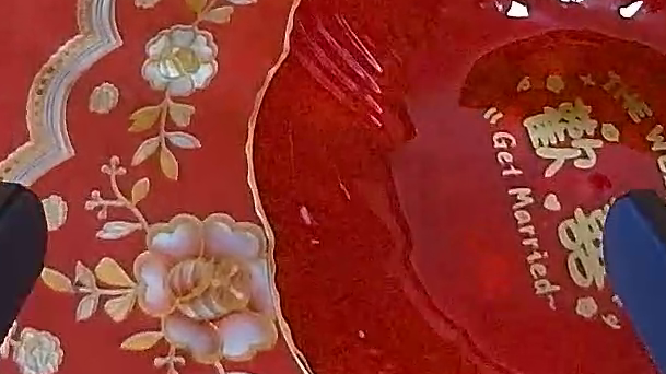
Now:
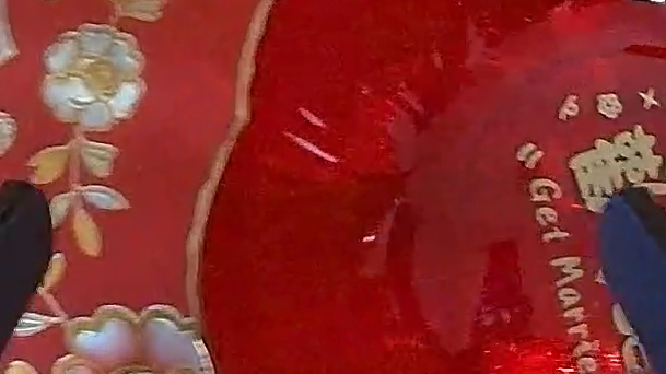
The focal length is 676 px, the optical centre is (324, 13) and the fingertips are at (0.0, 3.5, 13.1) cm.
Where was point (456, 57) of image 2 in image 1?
[435, 46]
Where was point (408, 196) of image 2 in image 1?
[401, 143]
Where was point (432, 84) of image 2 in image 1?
[417, 65]
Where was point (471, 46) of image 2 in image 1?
[446, 39]
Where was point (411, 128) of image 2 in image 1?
[402, 96]
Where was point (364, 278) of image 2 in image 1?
[369, 193]
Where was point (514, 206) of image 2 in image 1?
[481, 151]
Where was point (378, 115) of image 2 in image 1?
[378, 86]
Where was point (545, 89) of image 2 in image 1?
[504, 70]
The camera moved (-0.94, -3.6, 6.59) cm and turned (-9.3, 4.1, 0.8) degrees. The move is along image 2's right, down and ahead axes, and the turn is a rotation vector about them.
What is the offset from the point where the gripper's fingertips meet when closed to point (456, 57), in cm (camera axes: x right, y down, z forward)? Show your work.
In image 1: (435, 46)
Lens distortion: small
With the camera's turn undone = (435, 46) rotated by (9.3, -4.1, -0.8) degrees = (386, -65)
Disparity in y = -65 - 57 = -122 px
Pixels from centre = -65 - 13 = -78 px
Depth = (focal length * move down - pixels from centre * move ahead) / disparity = (676 * (-3.6) - (-78) * 6.59) / (-122) = (-2433.6 - (-514.02)) / (-122) = -1919.58 / (-122) = 15.7 cm
Right of the camera = (x - centre x) * depth / focal length = (456 - 324) * 15.7 / 676 = 3.1 cm
Down from the camera = (y - centre y) * depth / focal length = (57 - 13) * 15.7 / 676 = 1.0 cm
From the fingertips = (right, down, depth) - fingertips = (3.1, 1.0, 15.7) - (0.0, 3.5, 13.1) = (3.1, -2.5, 2.6) cm
Between the fingers? no
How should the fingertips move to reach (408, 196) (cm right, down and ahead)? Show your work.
In image 1: (401, 143)
Lens distortion: small
With the camera's turn undone = (401, 143) rotated by (9.3, -4.1, -0.8) degrees = (352, 31)
Disparity in y = 31 - 196 = -165 px
Pixels from centre = 31 - 13 = 18 px
Depth = (focal length * move down - pixels from centre * move ahead) / disparity = (676 * (-3.6) - 18 * 6.59) / (-165) = (-2433.6 - 118.62) / (-165) = -2552.22 / (-165) = 15.5 cm
Right of the camera = (x - centre x) * depth / focal length = (408 - 324) * 15.5 / 676 = 1.9 cm
Down from the camera = (y - centre y) * depth / focal length = (196 - 13) * 15.5 / 676 = 4.2 cm
From the fingertips = (right, down, depth) - fingertips = (1.9, 4.2, 15.5) - (0.0, 3.5, 13.1) = (1.9, 0.7, 2.4) cm
Between the fingers? no
